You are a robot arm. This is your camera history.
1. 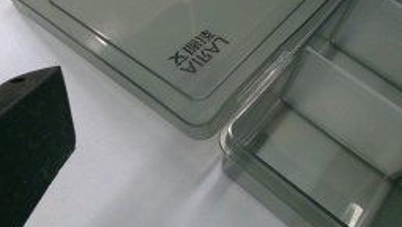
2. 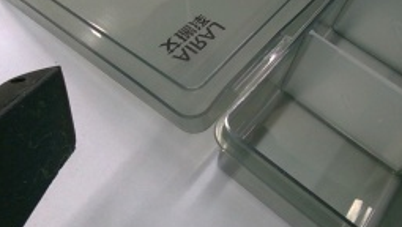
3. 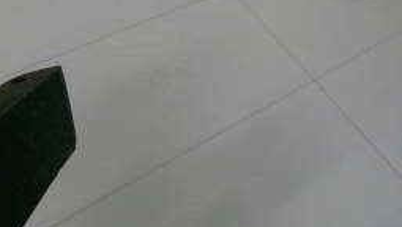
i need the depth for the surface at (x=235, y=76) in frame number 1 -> 0.169 m.
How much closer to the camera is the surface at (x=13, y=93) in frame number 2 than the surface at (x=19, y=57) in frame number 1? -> 0.098 m.
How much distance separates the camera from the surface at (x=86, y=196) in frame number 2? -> 0.132 m.
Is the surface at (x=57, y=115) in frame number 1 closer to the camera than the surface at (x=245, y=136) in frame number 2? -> Yep.
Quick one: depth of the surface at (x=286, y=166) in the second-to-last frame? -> 0.140 m.
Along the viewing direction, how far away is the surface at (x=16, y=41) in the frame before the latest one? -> 0.160 m.
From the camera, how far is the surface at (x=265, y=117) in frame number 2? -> 0.149 m.
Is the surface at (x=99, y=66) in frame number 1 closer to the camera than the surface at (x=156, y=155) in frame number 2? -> Nope.
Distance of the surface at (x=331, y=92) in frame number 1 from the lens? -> 0.136 m.
